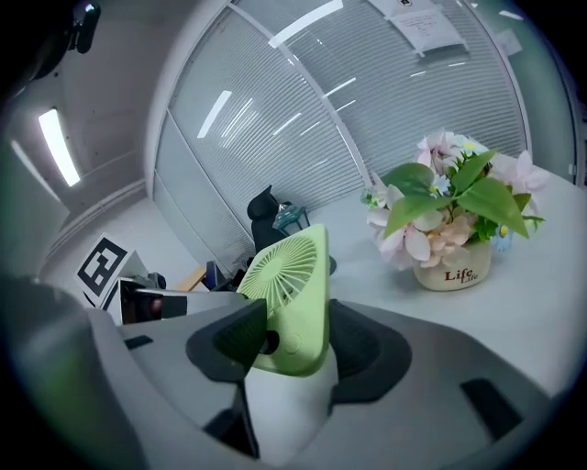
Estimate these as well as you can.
distance from camera to the surface at [371, 148]? A rough figure will do. Don't use digits. Five hundred seventy millimetres.
Check whether the camera can see a fan. Write 1 for yes and 0 for no. 1
